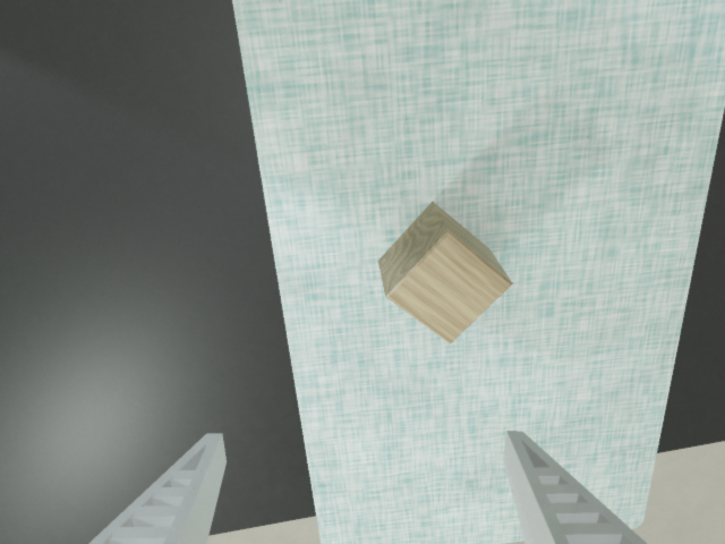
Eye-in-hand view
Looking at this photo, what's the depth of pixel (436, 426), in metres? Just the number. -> 0.361
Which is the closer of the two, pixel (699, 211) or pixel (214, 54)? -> pixel (214, 54)
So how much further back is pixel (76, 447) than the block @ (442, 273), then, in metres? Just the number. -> 0.086
